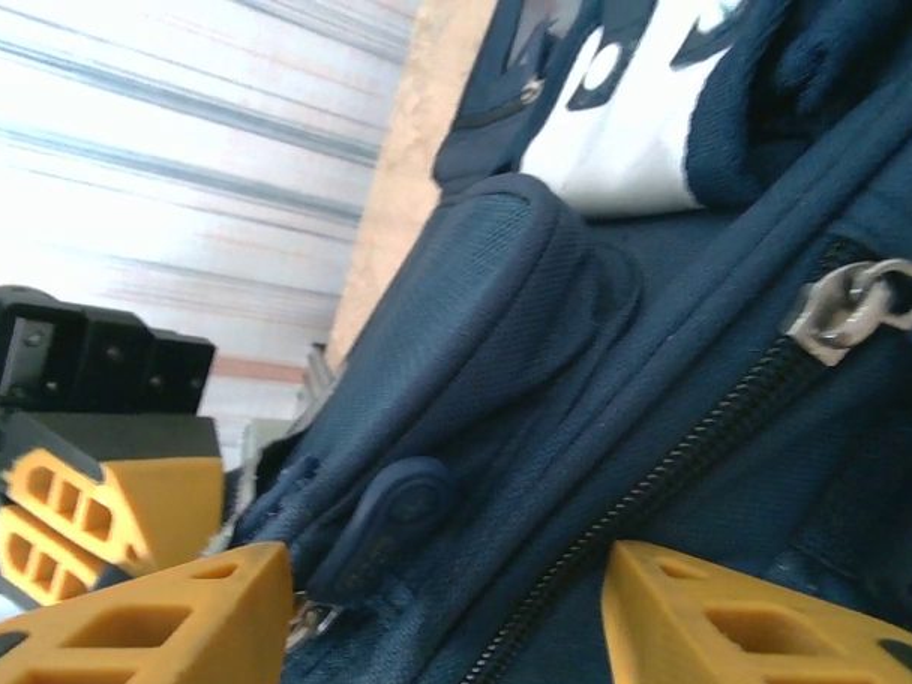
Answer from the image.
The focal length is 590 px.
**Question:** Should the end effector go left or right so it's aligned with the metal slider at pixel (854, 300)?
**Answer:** right

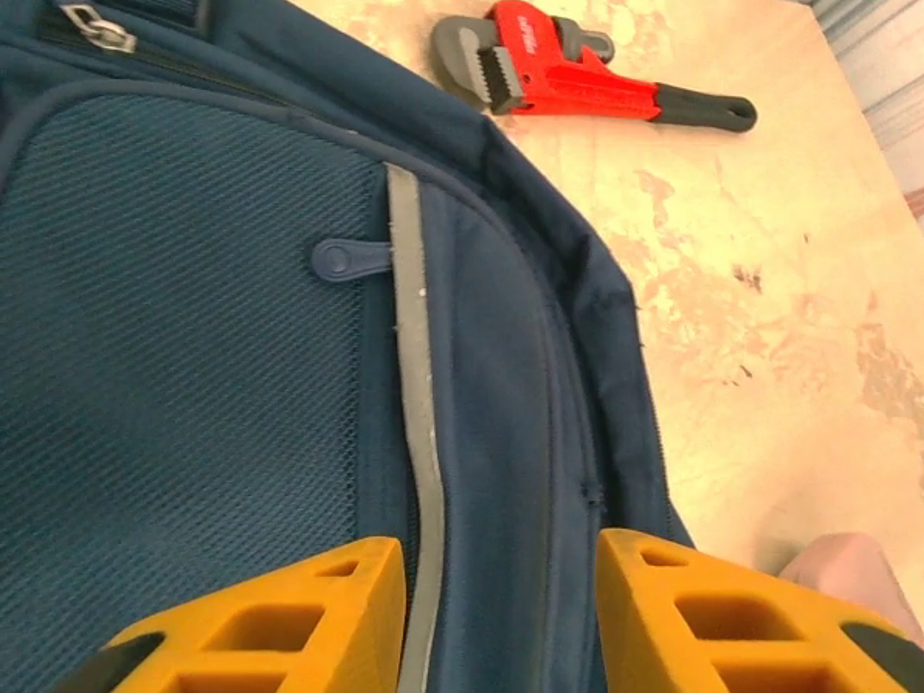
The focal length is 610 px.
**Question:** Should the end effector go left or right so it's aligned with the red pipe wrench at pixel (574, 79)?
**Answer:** right

